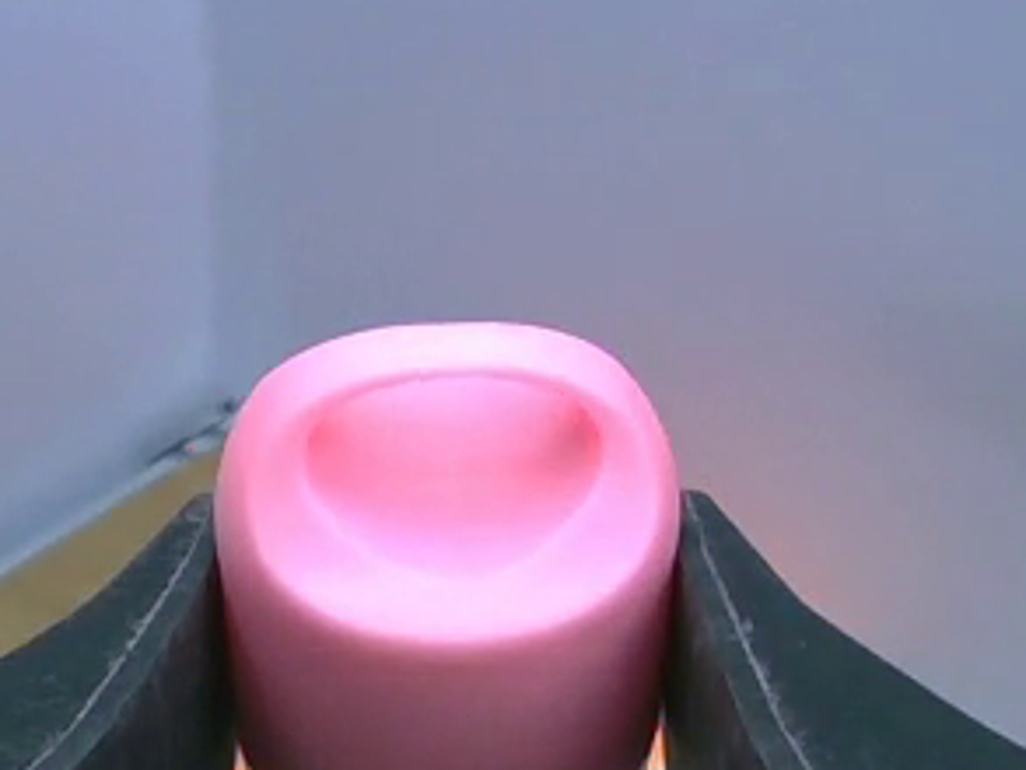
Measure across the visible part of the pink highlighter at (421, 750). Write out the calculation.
Real size ≈ 3.6 cm
Edges: (246, 750), (649, 750)
Size in the image = 649 − 246 = 403 px
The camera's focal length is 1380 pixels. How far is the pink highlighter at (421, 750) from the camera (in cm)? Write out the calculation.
Depth = focal length × real size ÷ size in the image = 1380 × 3.6 ÷ 403 = 12.3 cm
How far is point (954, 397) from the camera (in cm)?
63.3
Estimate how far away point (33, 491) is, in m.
0.84
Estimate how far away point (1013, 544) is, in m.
0.65
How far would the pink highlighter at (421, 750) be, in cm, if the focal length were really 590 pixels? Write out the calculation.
Depth = focal length × real size ÷ size in the image = 590 × 3.6 ÷ 403 = 5.3 cm
